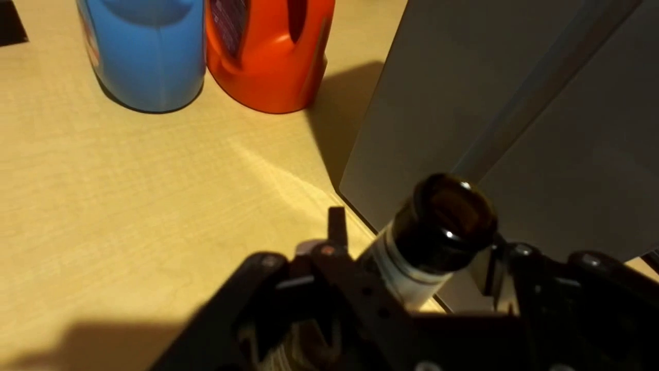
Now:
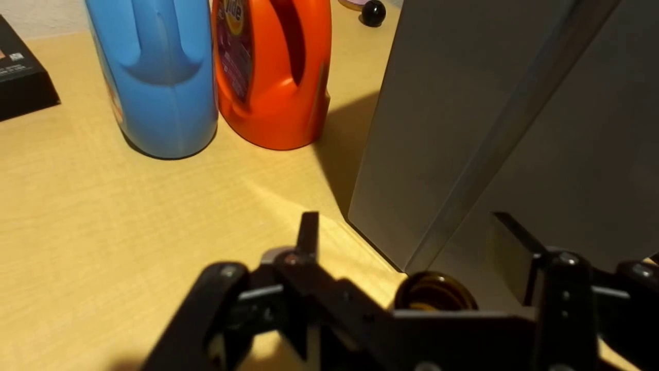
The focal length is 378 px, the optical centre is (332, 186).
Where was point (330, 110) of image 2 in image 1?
[326, 76]
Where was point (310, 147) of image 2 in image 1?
[302, 113]
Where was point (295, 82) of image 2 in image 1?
[292, 39]
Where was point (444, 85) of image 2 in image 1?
[463, 48]
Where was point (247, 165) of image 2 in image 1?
[235, 126]
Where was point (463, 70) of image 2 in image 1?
[487, 31]
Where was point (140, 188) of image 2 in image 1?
[116, 141]
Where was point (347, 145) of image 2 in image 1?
[341, 114]
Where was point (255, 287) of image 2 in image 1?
on the gripper
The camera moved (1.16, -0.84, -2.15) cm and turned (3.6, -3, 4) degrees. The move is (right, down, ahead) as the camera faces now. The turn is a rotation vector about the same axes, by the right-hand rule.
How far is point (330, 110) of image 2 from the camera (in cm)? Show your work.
In image 1: (326, 76)
Lens distortion: small
Corrected for the turn = (326, 76) rotated by (-3.6, 3, -4) degrees = (339, 101)
Disparity in x = 339 - 330 = 9 px, too small to triangulate
Depth ~ 55.4 cm
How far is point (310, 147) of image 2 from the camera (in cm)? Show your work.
In image 1: (302, 113)
Lens distortion: small
Corrected for the turn = (302, 113) rotated by (-3.6, 3, -4) degrees = (318, 139)
Disparity in x = 318 - 310 = 8 px, too small to triangulate
Depth ~ 49.2 cm
